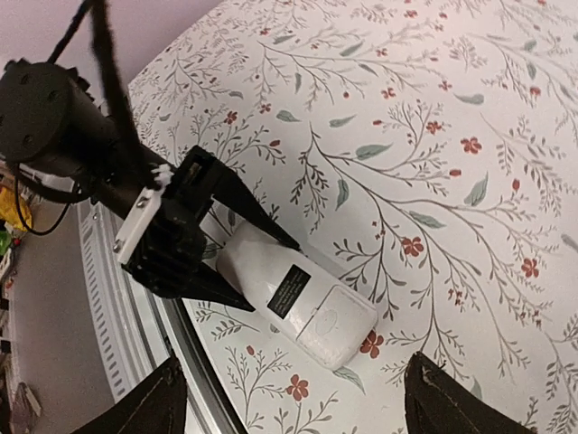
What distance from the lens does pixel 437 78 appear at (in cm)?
24.6

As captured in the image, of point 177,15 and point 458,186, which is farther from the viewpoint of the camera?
point 177,15

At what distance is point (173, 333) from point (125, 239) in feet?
0.561

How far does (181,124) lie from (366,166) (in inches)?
10.29

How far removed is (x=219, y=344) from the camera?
24.1 centimetres

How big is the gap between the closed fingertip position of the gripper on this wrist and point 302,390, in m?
0.130

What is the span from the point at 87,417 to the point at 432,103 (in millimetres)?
523

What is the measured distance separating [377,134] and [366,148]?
0.017 meters

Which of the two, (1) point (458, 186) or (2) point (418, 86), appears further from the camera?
(2) point (418, 86)

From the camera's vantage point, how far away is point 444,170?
215 mm

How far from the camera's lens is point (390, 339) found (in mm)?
189

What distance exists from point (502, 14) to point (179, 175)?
1.226ft

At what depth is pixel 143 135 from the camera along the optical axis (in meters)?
0.421

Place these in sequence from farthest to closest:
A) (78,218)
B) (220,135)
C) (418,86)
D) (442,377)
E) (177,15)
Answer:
(177,15)
(78,218)
(220,135)
(418,86)
(442,377)

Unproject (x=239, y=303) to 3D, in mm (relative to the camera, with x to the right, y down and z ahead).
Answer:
(-38, 66, 222)

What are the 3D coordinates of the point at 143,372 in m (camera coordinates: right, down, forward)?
(-0.149, 0.159, 0.261)

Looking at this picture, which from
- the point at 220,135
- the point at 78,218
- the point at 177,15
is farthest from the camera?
the point at 177,15

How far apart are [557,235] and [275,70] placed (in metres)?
0.334

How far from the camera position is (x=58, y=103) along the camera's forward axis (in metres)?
0.120

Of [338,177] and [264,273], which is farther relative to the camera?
[338,177]

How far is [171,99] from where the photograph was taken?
1.392ft

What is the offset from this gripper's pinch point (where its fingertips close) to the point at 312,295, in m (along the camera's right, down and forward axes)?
(0.014, 0.002, 0.110)

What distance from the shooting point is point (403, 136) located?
0.241 m

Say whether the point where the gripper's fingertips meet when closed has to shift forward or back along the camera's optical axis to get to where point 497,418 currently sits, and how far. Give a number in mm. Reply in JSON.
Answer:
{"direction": "back", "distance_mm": 44}

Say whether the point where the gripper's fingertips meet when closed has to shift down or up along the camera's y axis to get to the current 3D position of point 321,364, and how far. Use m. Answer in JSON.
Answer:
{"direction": "down", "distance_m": 0.048}

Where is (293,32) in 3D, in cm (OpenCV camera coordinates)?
(0.4, -24.4, 36.3)

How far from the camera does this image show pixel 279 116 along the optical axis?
0.308 meters
